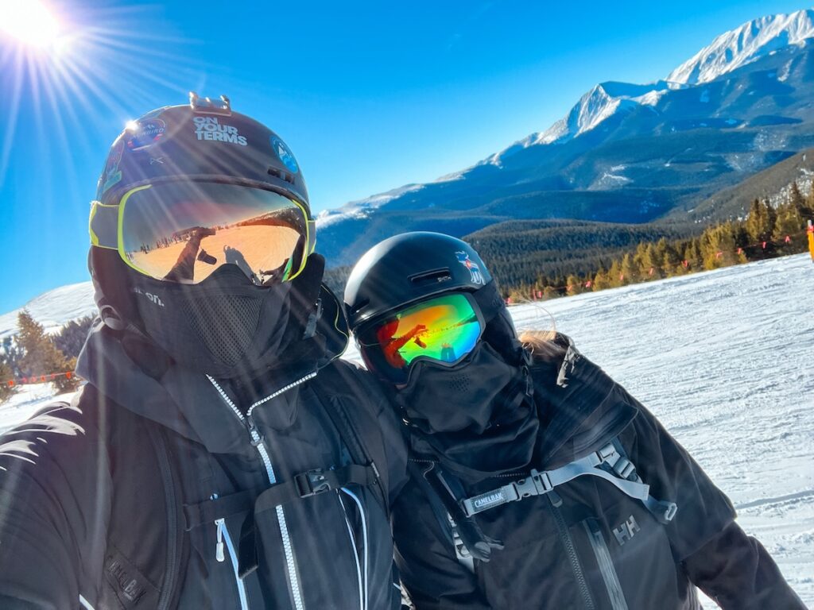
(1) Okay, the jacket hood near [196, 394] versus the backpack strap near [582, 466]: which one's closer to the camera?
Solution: the jacket hood
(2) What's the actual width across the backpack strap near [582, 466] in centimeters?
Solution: 2.1 cm
